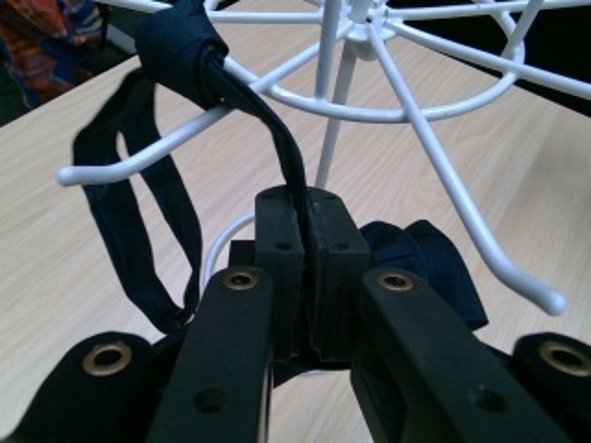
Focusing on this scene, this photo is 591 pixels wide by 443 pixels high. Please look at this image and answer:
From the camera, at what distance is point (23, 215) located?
30.1 centimetres

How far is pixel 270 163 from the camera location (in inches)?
14.43

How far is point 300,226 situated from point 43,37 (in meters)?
0.949

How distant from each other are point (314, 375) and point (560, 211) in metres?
0.278

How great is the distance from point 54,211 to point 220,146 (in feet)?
0.501

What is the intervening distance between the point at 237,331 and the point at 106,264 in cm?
25.9

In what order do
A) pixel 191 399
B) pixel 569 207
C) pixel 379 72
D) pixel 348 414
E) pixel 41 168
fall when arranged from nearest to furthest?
pixel 191 399 → pixel 348 414 → pixel 41 168 → pixel 569 207 → pixel 379 72

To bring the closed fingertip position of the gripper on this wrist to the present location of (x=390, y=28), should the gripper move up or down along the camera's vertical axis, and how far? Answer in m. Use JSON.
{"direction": "up", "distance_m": 0.067}

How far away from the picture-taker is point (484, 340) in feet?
0.956

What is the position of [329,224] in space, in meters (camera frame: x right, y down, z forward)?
(0.008, 0.001, 0.096)

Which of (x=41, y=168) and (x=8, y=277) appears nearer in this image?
(x=8, y=277)

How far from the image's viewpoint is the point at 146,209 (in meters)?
0.319

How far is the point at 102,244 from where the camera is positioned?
29.6cm

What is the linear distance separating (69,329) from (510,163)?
16.27 inches

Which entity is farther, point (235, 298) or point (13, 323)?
point (13, 323)

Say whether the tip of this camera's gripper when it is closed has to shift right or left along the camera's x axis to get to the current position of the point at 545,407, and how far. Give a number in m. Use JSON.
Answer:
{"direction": "right", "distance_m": 0.033}

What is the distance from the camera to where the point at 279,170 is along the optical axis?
1.187 feet

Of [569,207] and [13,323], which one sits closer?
[13,323]

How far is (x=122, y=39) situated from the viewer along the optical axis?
1.535m

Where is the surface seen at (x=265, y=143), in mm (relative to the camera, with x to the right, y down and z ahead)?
(-30, -75, 383)

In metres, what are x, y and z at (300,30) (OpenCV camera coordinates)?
(0.005, -0.246, 0.513)

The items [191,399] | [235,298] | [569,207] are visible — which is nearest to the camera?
[191,399]

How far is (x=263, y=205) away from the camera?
0.352 ft

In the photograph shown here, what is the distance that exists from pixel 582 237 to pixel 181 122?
377 millimetres

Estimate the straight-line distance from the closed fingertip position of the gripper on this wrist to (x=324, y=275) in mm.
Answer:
29

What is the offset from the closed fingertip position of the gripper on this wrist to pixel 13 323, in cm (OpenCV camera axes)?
(-19.0, 6.2, 13.8)

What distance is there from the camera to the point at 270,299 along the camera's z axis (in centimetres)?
7.2
